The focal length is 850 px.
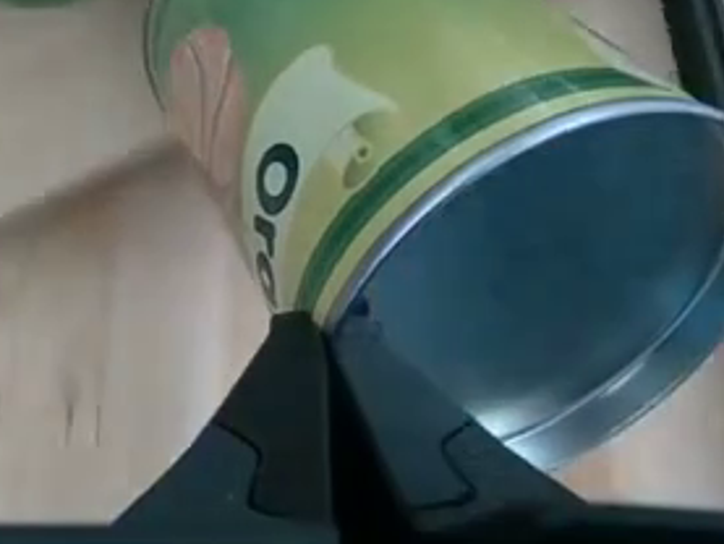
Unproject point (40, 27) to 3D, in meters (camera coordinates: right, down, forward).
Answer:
(-0.114, -0.086, 0.282)

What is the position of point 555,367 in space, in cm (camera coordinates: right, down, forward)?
(3.2, 1.6, 15.3)

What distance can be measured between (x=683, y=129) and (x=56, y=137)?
0.206 meters

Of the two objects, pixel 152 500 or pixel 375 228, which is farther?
pixel 375 228

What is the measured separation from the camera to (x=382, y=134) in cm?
11.3

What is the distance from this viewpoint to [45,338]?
0.291 m

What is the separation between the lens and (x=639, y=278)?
0.149 m

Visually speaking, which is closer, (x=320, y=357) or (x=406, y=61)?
(x=320, y=357)

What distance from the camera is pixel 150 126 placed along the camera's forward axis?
28.4 centimetres

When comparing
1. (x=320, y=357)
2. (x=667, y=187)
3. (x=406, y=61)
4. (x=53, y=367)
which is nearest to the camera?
(x=320, y=357)

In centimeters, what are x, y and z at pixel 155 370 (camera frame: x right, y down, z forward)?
(-7.5, 3.5, 30.1)

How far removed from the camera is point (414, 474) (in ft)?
0.226

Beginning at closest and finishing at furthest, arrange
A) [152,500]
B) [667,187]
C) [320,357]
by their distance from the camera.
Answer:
[152,500], [320,357], [667,187]

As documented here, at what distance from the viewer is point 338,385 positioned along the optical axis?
0.086 m

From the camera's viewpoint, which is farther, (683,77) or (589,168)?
(683,77)

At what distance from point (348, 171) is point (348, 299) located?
0.061 ft

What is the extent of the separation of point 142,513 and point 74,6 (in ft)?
0.885

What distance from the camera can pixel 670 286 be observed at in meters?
0.149

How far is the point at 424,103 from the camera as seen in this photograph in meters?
0.113

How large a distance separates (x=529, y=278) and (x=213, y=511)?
0.096 m

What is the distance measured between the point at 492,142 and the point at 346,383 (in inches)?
1.49

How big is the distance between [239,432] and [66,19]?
255 millimetres

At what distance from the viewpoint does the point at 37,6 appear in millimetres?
284
